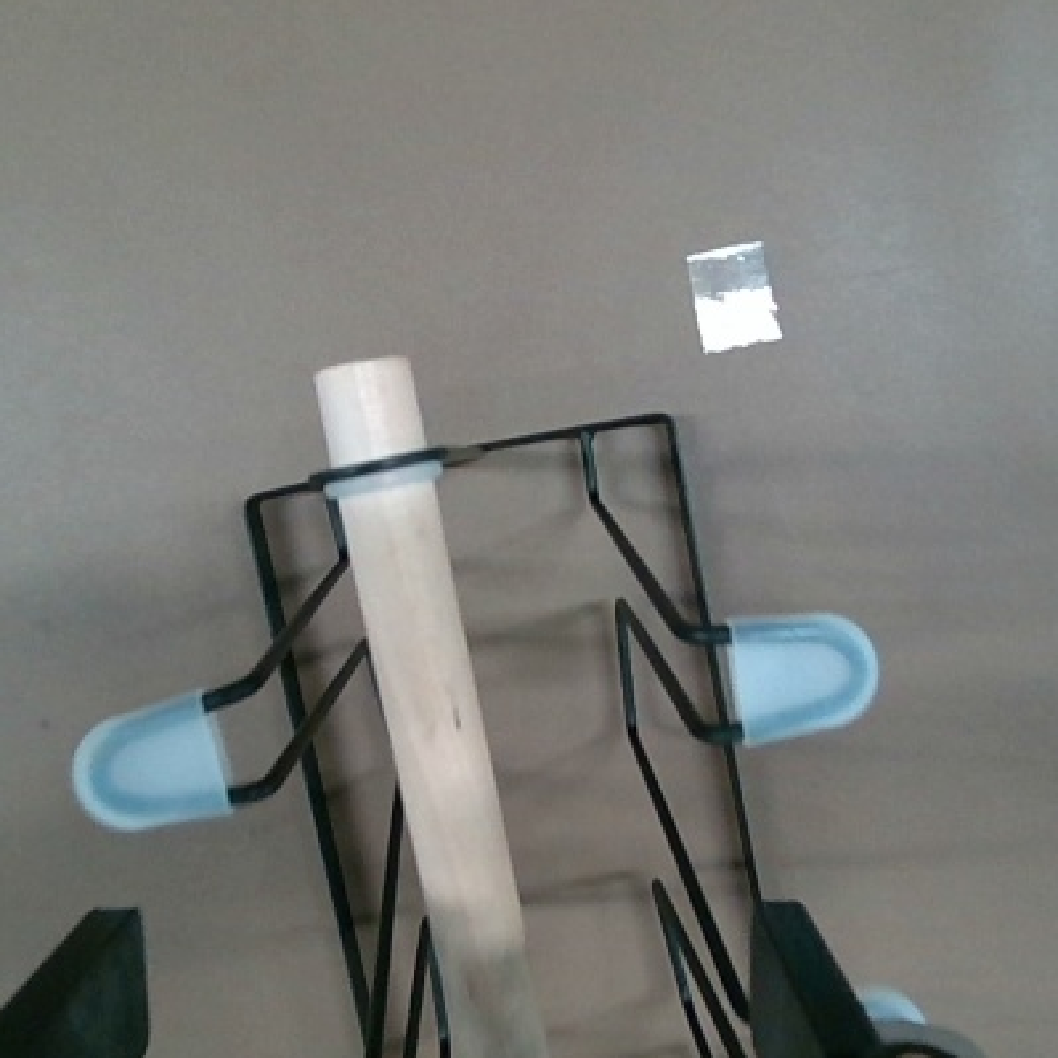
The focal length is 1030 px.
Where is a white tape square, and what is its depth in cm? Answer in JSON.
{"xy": [733, 298], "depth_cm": 30.8}
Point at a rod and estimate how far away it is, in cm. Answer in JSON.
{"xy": [444, 762], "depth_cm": 14.4}
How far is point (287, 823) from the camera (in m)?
0.324
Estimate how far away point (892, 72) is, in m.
0.302
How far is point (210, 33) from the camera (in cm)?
30.4
